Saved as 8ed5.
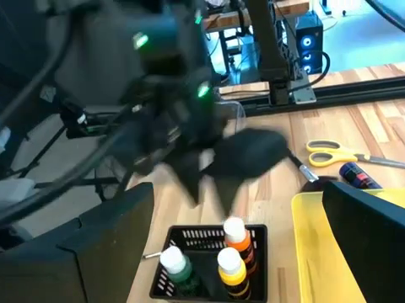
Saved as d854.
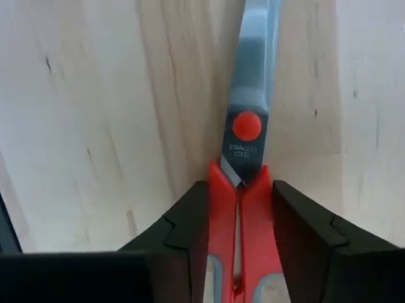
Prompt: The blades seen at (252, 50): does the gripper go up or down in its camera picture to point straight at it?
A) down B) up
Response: B

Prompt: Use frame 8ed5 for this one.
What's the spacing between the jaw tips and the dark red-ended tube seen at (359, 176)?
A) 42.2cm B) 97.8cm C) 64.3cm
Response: A

